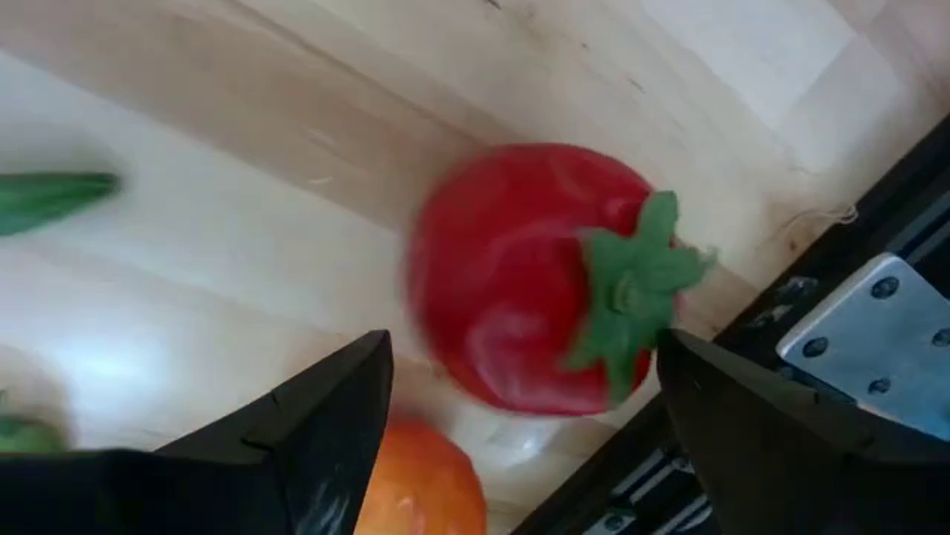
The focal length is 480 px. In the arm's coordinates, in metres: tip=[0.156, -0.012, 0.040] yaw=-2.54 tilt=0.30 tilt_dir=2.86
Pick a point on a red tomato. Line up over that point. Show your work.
Red tomato: pixel (542, 283)
Going straight down, the gripper lands at: (527, 352)
Offset right in the image ≈ 0.002 m
Offset up in the image ≈ 0.018 m
Image right, in the arm's axes = (cos(yaw), sin(yaw)) = (cos(-2.54), sin(-2.54)) = (-0.824, -0.566)
Image up, in the arm's axes = (-sin(yaw), cos(yaw)) = (0.566, -0.824)
Move = offset right × image right + offset up × image up = 0.002 × (-0.824, -0.566) + 0.018 × (0.566, -0.824) = (0.009, -0.016) m
Target = tip + move = (0.156, -0.012) + (0.009, -0.016) = (0.165, -0.028) m
Distance to move = √(0.009² + (-0.016)²) = 0.018 m
Lined up already (within 0.02 m)? 0.018 < 0.02, so yes
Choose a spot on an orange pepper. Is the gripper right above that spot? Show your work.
Orange pepper: pixel (416, 483)
Going straight down, the gripper lands at: (527, 352)
Offset right in the image ≈ -0.029 m
Offset up in the image ≈ -0.066 m
Image right, in the arm's axes = (cos(yaw), sin(yaw)) = (cos(-2.54), sin(-2.54)) = (-0.824, -0.566)
Image up, in the arm's axes = (-sin(yaw), cos(yaw)) = (0.566, -0.824)
Move = offset right × image right + offset up × image up = -0.029 × (-0.824, -0.566) + (-0.066) × (0.566, -0.824) = (-0.013, 0.071) m
Target = tip + move = (0.156, -0.012) + (-0.013, 0.071) = (0.143, 0.059) m
Distance to move = √((-0.013)² + 0.071²) = 0.072 m
Lined up (within 0.02 m)? 0.072 ≥ 0.02, so no
